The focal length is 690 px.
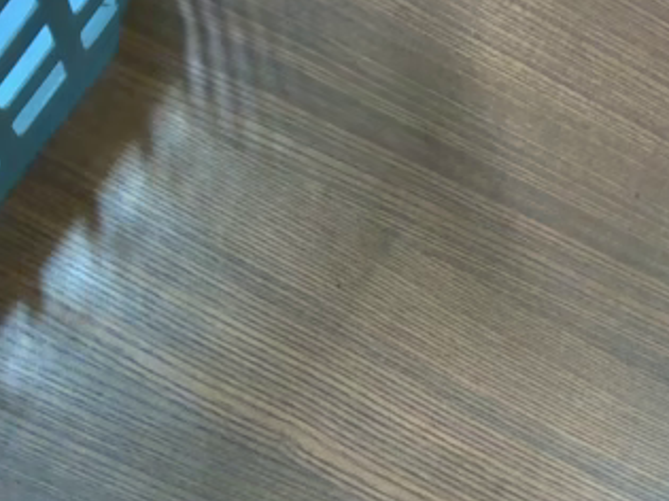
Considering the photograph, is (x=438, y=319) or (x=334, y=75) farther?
(x=334, y=75)

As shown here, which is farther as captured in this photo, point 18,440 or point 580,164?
point 580,164

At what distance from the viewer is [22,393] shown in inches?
10.33

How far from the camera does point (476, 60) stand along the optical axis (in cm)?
31.5

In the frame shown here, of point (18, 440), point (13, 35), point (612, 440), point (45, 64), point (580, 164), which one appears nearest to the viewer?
point (13, 35)

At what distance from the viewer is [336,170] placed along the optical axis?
11.63 inches

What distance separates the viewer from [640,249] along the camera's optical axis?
0.302m

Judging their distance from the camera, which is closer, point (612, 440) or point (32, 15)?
point (32, 15)

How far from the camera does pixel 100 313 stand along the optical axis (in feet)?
0.893

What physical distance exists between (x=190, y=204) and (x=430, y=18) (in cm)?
13.7

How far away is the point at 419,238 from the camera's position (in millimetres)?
292

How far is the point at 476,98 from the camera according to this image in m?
0.311

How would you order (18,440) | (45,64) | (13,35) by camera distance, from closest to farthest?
(13,35)
(45,64)
(18,440)

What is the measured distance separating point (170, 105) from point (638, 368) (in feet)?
0.747

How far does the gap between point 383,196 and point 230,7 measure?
0.103m

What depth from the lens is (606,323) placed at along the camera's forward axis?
0.292 metres

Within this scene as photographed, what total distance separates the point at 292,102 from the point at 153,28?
63mm

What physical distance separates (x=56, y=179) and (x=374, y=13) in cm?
15.0

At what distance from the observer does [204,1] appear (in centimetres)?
30.7

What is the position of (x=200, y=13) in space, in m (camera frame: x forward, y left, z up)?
(0.306, 0.054, 0.098)

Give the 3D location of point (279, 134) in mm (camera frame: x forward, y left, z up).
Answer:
(297, 22, 48)

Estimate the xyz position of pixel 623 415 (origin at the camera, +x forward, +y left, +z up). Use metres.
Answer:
(0.283, -0.126, -0.072)

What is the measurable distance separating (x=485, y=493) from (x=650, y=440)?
0.261 feet
